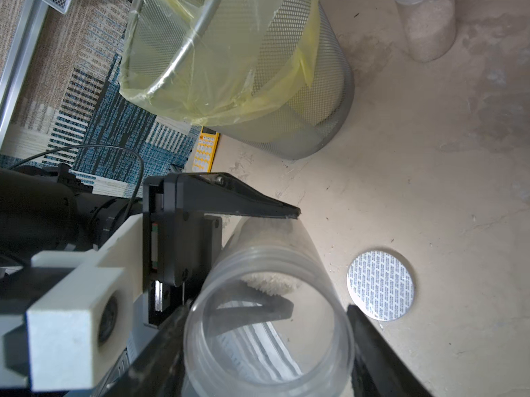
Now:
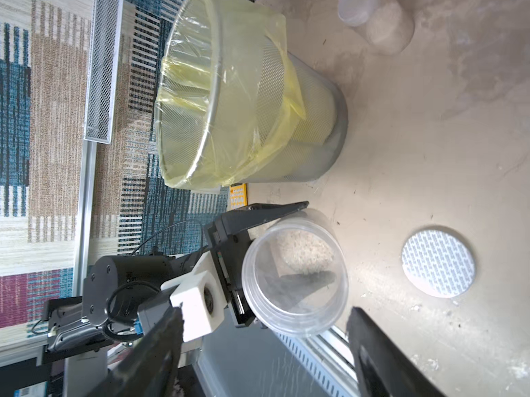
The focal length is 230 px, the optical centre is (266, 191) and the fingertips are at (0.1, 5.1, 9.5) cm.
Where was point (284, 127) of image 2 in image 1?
[285, 85]
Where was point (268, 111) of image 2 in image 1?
[273, 57]
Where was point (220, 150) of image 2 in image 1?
[200, 75]
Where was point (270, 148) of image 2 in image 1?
[260, 102]
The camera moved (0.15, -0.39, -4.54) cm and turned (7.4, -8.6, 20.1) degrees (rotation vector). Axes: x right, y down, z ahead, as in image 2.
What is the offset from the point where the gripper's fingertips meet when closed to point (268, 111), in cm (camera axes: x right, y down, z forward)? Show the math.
In image 1: (273, 57)
Lens distortion: small
Without the rotation = (273, 57) rotated by (-7.4, 8.6, -20.1) degrees = (267, 93)
Parallax in y = 93 - 111 = -18 px
Pixels from centre = 93 - 191 = -98 px
Depth = (focal length * move down - pixels from centre * move ahead) / parallax = (230 * (-0.39) - (-98) * (-4.54)) / (-18) = (-89.7 - 444.92) / (-18) = -534.62 / (-18) = 29.7 cm
Right of the camera ≈ 0.2 cm
Down from the camera ≈ -9.6 cm
Offset = (right, down, depth) - fingertips = (0.2, -9.6, 29.7) - (0.1, 5.1, 9.5) = (0.1, -14.7, 20.2) cm
Would the fingertips close on that exact spot? no
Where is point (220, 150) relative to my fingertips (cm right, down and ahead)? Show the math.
In image 1: (200, 75)
Lens distortion: small, but non-square pixels can throw off triangulation
Depth ≈ 28.0 cm
Right of the camera ≈ -5.6 cm
Down from the camera ≈ -4.7 cm
Offset = (right, down, depth) - fingertips = (-5.6, -4.7, 28.0) - (0.1, 5.1, 9.5) = (-5.7, -9.8, 18.5) cm
Would the fingertips close on that exact spot? no
